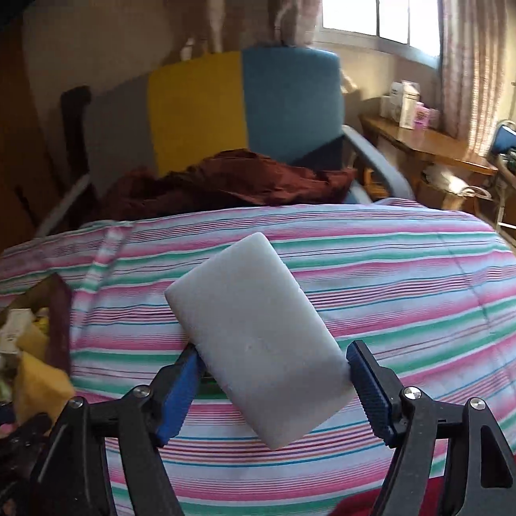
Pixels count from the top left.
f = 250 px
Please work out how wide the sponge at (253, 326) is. 6.2 cm
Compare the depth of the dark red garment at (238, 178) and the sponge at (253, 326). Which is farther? the dark red garment
